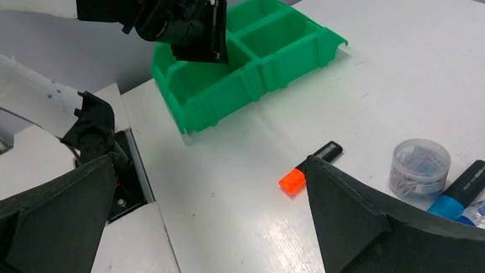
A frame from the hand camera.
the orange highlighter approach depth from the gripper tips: 150 mm
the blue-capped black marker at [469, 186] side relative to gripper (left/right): right
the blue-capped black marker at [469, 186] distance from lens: 377 mm
